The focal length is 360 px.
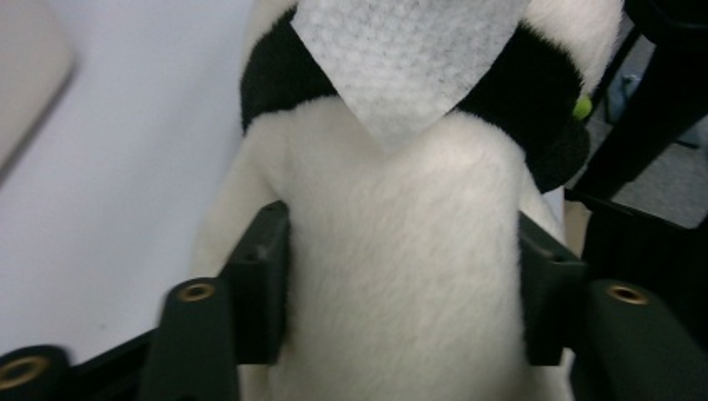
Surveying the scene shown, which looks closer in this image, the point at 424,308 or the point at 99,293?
the point at 424,308

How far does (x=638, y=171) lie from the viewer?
0.453 metres

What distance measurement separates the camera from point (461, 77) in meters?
0.099

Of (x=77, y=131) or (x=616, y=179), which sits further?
(x=616, y=179)

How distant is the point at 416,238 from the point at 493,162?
39 mm

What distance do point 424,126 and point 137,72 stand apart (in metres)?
0.213

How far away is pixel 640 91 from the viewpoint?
37.0cm

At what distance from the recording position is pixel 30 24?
0.604 ft

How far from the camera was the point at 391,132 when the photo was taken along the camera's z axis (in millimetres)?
97

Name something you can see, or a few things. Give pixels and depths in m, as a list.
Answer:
- wipe [409, 57]: 0.098 m

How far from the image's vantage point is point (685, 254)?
0.296 metres

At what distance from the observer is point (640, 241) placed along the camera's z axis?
342mm

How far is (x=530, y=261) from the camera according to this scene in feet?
0.239

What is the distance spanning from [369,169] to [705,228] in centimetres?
36.1

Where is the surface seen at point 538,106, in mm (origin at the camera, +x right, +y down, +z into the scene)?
(55, -28, 107)

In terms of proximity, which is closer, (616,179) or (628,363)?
(628,363)

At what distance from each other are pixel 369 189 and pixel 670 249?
35.4 centimetres

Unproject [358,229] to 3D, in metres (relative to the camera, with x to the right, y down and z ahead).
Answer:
(0.001, 0.007, 0.089)
